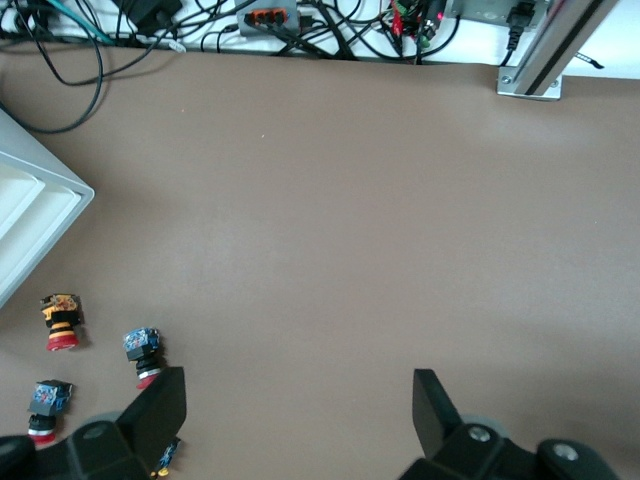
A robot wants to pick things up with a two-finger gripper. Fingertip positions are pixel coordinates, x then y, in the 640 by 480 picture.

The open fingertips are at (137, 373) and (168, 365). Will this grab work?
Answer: Yes

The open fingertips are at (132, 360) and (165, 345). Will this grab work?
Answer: Yes

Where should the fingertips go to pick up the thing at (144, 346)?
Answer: [[132, 365], [168, 340]]

